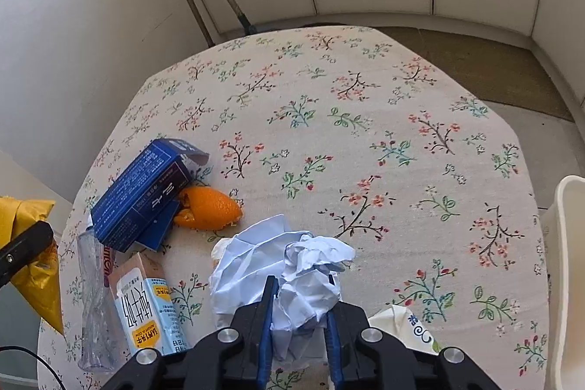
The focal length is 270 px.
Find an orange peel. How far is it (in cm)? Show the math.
Location: (208, 206)
Endpoints: (205, 230), (214, 189)
Size in pixels = √((214 - 205)² + (230 - 189)²) = 42 px
True size ≈ 3.8 cm
Depth = focal length × true size / size in pixels = 270 × 3.8 / 42 = 24.4 cm
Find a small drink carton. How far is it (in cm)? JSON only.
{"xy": [143, 309], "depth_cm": 18.5}
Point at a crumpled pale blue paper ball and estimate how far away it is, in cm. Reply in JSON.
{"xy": [260, 252], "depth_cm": 11.5}
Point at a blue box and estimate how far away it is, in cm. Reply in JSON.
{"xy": [143, 191], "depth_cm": 21.1}
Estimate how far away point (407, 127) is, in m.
0.236
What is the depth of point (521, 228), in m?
0.170
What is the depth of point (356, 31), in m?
0.325
